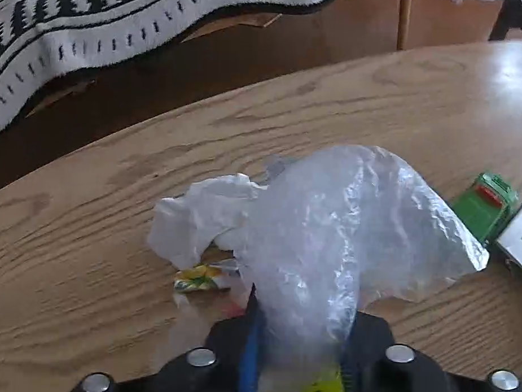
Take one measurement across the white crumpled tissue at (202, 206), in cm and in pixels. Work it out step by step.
Real size ≈ 4.1 cm
Endpoints: (193, 183), (221, 248)
Size in pixels = √((221 - 193)² + (248 - 183)²) = 71 px
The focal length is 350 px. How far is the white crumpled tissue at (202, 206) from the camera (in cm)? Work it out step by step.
Depth = focal length · real size / size in pixels = 350 · 4.1 / 71 = 20.2 cm
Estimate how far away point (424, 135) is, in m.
0.264
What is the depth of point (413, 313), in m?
0.184
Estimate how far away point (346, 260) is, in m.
0.104
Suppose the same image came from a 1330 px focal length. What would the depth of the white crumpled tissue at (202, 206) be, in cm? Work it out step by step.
Depth = focal length · real size / size in pixels = 1330 · 4.1 / 71 = 76.8 cm
